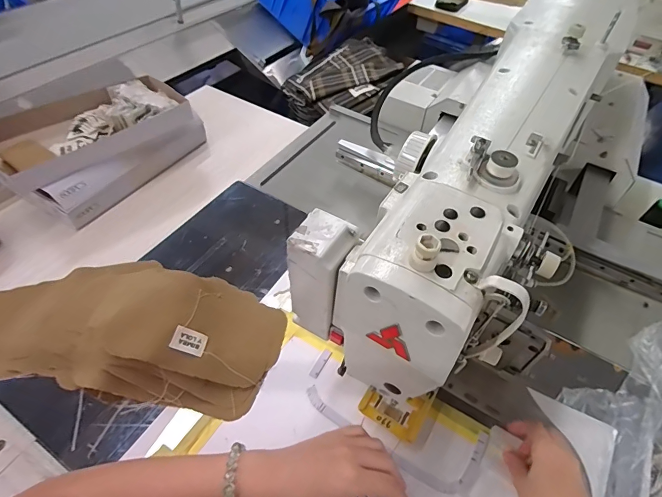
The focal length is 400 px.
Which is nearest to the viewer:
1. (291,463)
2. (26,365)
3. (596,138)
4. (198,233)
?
(291,463)

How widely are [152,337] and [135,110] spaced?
1.475ft

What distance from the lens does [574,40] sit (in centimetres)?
52.9

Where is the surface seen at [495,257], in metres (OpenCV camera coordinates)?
(0.127, 0.007, 0.309)

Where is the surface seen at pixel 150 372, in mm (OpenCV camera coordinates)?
(-206, 141, 457)

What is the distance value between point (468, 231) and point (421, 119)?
574 millimetres

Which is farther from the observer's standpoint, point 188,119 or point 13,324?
point 188,119

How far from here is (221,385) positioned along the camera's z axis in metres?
0.472

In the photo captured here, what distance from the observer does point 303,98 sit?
1014 millimetres

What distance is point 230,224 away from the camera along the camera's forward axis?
25.68 inches

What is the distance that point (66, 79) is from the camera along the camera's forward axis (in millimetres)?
1040

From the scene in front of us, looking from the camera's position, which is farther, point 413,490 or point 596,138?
point 596,138

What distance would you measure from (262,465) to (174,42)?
4.436ft

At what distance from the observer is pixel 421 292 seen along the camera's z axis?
0.898 feet

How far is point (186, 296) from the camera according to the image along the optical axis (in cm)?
50.2

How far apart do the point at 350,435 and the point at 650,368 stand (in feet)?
1.059

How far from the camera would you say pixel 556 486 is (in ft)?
1.204

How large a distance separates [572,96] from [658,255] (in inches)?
15.08

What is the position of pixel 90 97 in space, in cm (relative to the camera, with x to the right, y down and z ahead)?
(-44.0, -27.6, 72.9)

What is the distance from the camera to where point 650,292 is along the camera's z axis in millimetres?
564

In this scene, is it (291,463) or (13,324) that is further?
(13,324)

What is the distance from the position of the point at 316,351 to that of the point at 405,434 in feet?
0.478

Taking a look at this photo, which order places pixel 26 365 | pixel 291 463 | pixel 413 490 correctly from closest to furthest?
pixel 291 463 → pixel 413 490 → pixel 26 365
